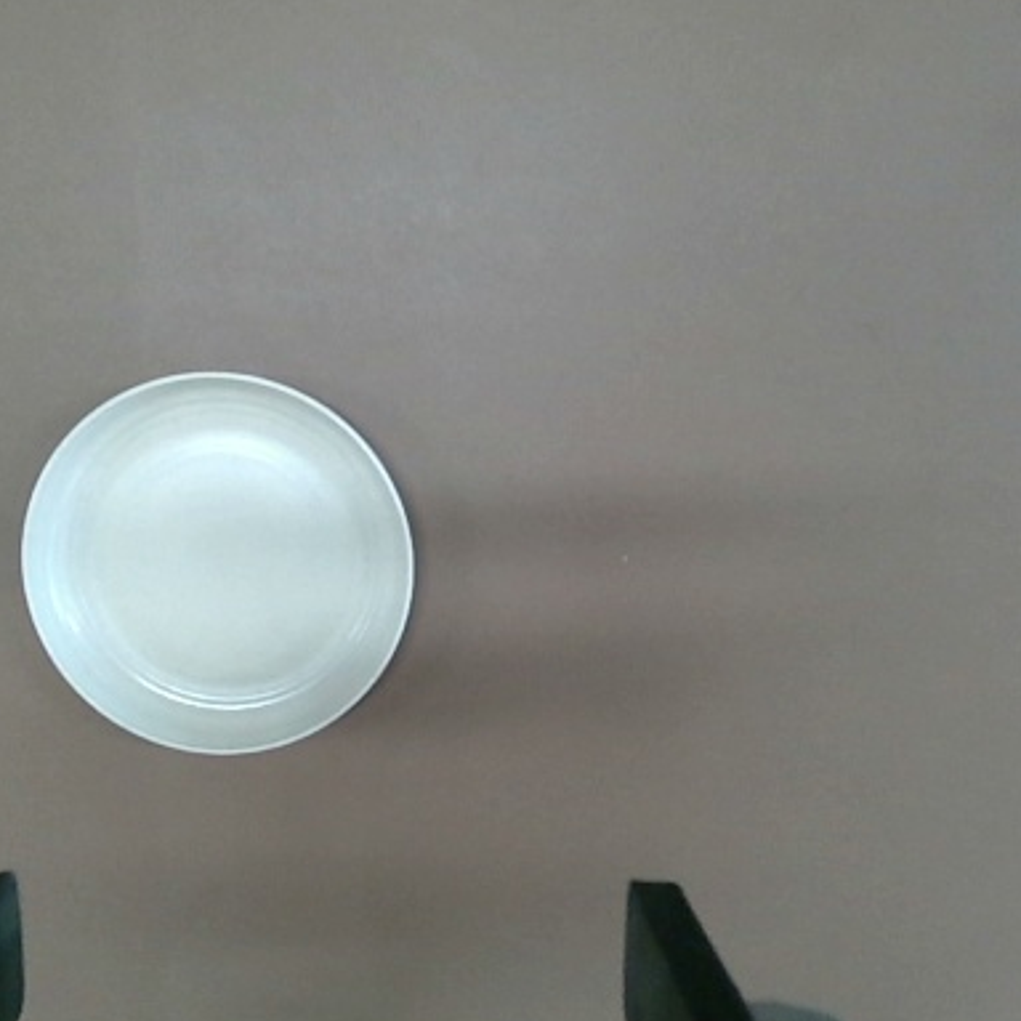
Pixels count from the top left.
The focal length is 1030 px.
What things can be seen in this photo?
A pale round plate, a plain brownish-grey surface, and the dark gripper fingers at the bottom edge are in view.
width of the beige plate at <214, 565>?
Around 20.0 centimetres, I'd say.
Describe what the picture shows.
A shiny, light-colored round dish sits on the left side of a plain brownish-grey surface, with parts of a dark gripper showing along the bottom.
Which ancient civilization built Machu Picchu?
Machu Picchu was built by the Inca in the 15th century.
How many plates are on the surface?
Just one
Give the depth of the beige plate at <214, 565> relative to the camera.
About 54.2 centimetres.
